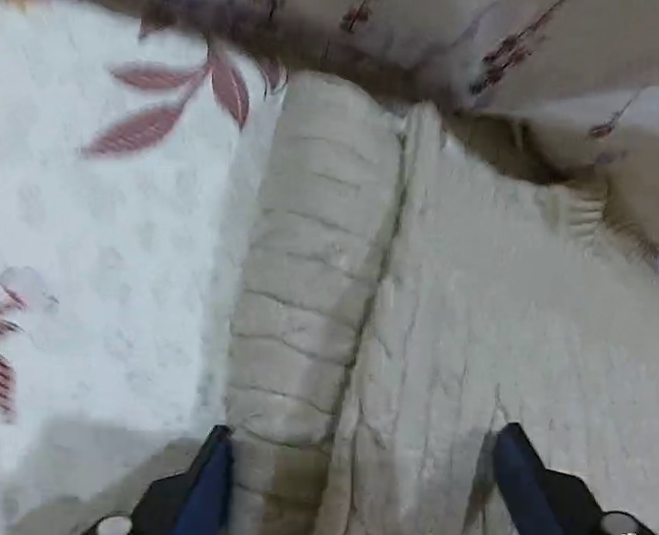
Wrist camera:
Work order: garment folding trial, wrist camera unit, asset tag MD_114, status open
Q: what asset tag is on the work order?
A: MD_114
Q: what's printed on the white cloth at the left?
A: It has reddish leaf sprigs with striped veins, plus faint grey mottling.
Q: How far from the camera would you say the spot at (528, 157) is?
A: roughly 23.7 cm
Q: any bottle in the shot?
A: No, no bottle.
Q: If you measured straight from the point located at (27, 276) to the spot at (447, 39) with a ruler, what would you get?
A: roughly 17.7 cm
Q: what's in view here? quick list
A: A pale knitted garment, white and beige fabric with printed plant motifs, and two dark gripper fingers.
